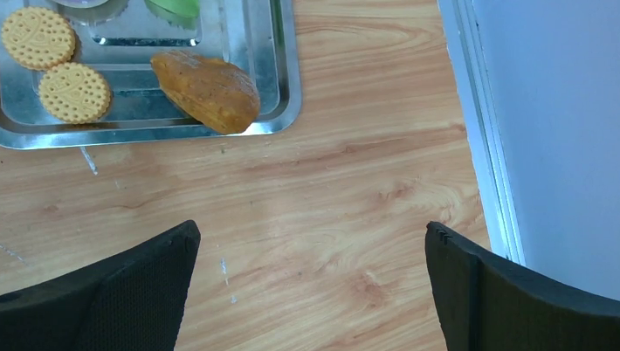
Distance of the pastries at x=37, y=39 from the lens?
approximately 11.8 inches
Distance of pixel x=341, y=206 from the lens?
approximately 14.8 inches
Distance of the steel tray at x=279, y=72 from the lens?
approximately 14.3 inches
Distance of pixel x=551, y=305 from the lens?
approximately 2.6 inches
Distance of pixel x=130, y=175 from the lens?
approximately 12.8 inches
